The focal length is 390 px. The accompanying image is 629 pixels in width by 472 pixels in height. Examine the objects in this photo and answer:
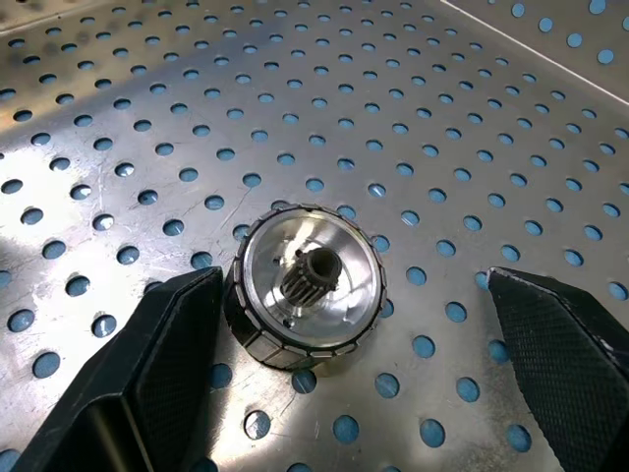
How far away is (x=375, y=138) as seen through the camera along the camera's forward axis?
0.143 meters

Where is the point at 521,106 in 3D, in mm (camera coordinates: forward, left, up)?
(162, -90, 56)

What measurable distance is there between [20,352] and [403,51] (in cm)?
17.9

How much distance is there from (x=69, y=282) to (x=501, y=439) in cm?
11.7

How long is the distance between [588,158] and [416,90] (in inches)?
2.85

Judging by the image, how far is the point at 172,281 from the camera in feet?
0.275

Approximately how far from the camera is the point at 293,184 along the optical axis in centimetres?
12.7

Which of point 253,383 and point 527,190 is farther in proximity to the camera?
point 527,190

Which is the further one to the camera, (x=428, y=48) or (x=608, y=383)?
(x=428, y=48)

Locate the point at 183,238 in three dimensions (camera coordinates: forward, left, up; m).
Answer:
(0.113, 0.037, 0.000)

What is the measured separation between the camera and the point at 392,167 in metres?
0.136

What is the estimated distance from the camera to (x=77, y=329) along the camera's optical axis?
96 mm

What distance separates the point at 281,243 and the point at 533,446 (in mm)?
78

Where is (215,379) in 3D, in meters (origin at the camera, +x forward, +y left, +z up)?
(0.094, 0.023, -0.034)

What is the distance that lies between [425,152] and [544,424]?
0.310 ft

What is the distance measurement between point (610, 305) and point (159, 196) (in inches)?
5.59

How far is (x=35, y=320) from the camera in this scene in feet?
0.314

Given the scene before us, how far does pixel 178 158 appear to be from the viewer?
12.8 cm

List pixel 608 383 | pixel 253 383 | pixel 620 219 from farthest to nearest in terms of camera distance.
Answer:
pixel 620 219 → pixel 253 383 → pixel 608 383

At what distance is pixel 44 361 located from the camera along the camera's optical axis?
0.091 metres

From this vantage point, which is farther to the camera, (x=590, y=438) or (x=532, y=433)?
(x=532, y=433)

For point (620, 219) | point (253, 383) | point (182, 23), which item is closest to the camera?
point (253, 383)

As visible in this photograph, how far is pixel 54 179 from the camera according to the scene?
0.390 ft
